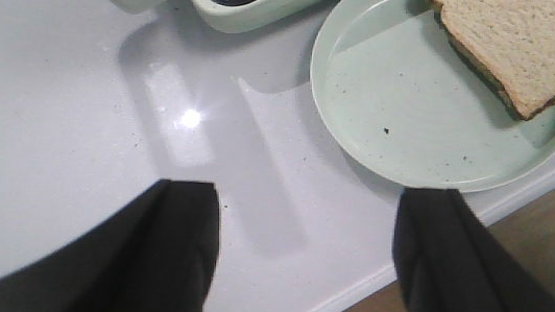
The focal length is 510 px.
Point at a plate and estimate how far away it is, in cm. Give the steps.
Location: (399, 99)
Edges: (332, 9), (525, 173)
Size in the image = √((525 - 332)² + (173 - 9)²) = 253 px
Actual size ≈ 18.0 cm
Depth = focal length × actual size / size in the image = 510 × 18.0 / 253 = 36.3 cm
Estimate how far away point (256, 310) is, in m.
0.330
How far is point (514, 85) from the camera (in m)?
0.353
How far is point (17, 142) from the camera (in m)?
0.400
